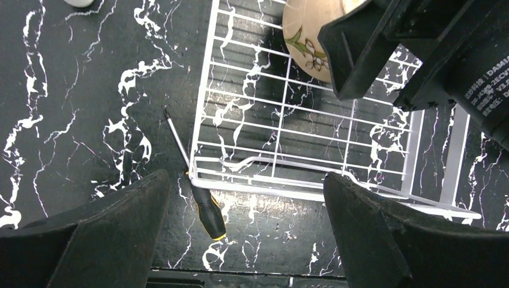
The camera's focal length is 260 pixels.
how far till the fingertips are even with the black-and-yellow screwdriver
4.6 cm
Should the TCP slide left or right to align with the black-and-yellow screwdriver?
left
whats the distance gripper tips -> the beige bowl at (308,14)
17.5 cm
